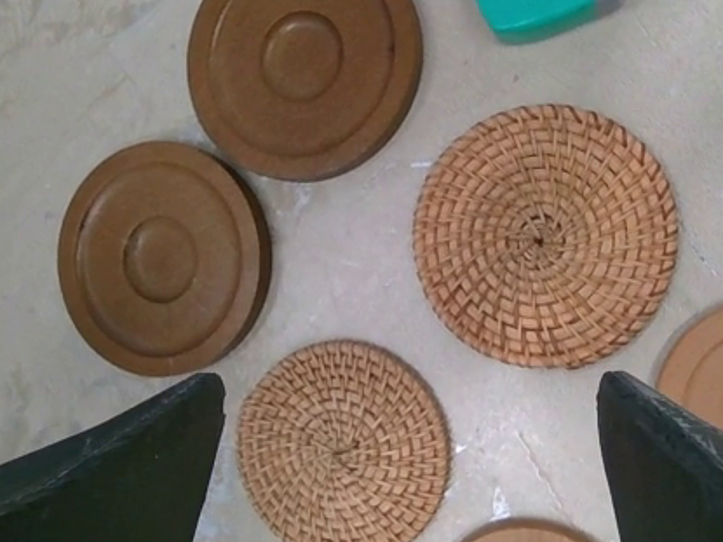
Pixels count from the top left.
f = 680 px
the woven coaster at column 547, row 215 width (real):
10.7cm
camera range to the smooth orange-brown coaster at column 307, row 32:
29.9cm
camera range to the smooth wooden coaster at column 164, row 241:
31.6cm
